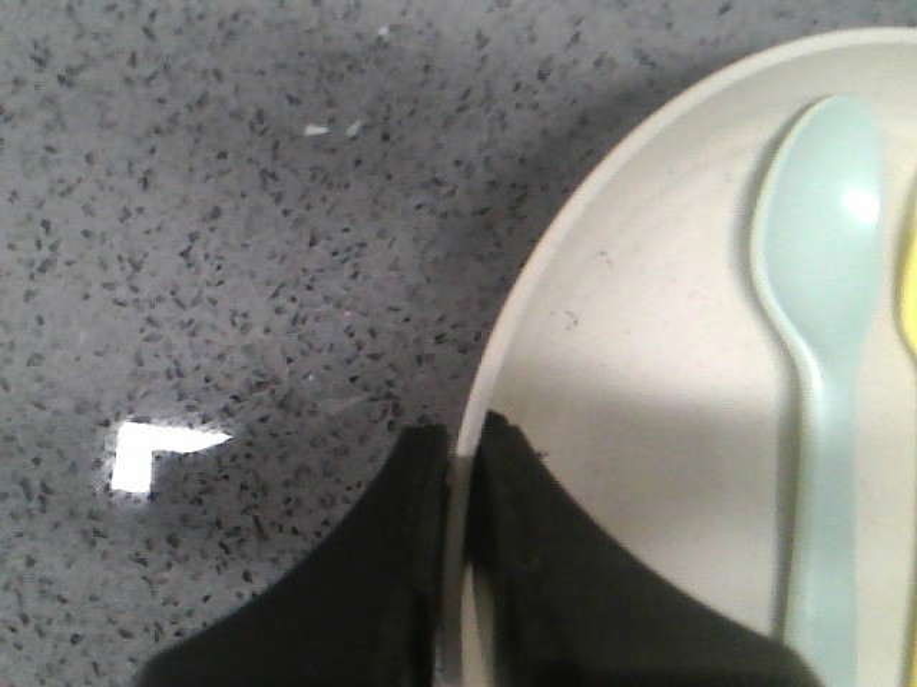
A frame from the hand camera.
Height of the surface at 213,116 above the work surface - 0.0 cm
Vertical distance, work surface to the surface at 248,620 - 9.0 cm
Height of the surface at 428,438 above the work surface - 4.4 cm
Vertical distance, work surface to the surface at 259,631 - 9.2 cm
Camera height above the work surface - 15.7 cm
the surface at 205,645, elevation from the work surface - 9.3 cm
